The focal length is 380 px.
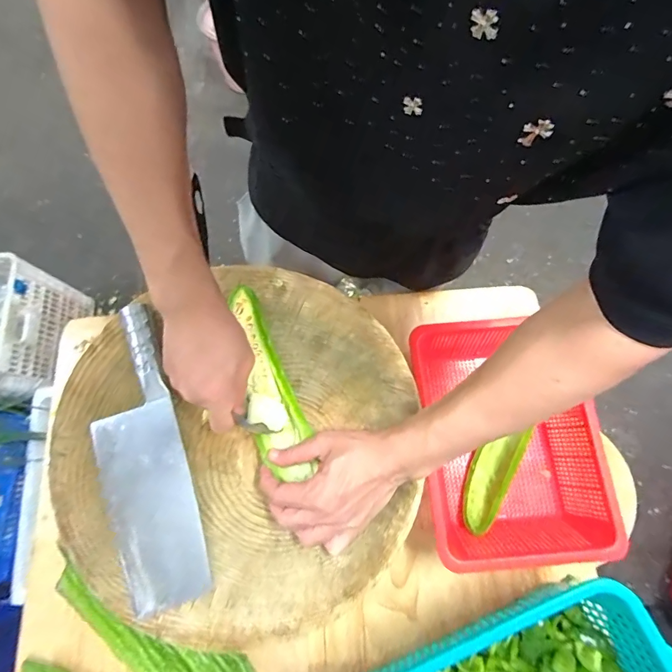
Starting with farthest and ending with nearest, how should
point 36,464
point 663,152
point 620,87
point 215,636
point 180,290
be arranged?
point 36,464
point 215,636
point 180,290
point 663,152
point 620,87

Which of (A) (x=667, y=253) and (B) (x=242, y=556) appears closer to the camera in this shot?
(A) (x=667, y=253)

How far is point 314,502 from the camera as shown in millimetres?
359

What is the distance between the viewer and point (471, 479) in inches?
21.36

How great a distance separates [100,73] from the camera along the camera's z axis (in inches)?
9.96

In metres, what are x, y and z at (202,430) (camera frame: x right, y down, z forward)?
(-0.155, 0.110, 0.444)

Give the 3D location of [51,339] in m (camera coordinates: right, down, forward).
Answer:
(-0.924, 0.010, 1.243)

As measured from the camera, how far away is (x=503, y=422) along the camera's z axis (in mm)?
320

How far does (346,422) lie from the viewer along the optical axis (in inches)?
17.20

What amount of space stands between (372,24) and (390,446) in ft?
1.054

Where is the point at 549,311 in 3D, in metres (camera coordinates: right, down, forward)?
(0.174, -0.020, 0.312)

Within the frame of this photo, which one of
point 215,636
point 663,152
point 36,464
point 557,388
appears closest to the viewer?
point 663,152

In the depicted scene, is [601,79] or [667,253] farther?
[667,253]

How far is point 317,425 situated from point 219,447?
11.4 centimetres

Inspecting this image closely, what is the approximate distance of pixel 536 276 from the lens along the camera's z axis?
1439 mm

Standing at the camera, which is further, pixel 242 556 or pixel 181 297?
pixel 242 556

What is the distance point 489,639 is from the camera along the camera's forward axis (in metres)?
0.409

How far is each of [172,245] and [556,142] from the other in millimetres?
280

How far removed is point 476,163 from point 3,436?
4.304 ft

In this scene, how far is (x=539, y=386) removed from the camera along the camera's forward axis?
0.297 meters

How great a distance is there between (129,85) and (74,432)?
36.7 centimetres

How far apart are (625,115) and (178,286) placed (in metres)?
0.320

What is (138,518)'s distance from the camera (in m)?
0.410
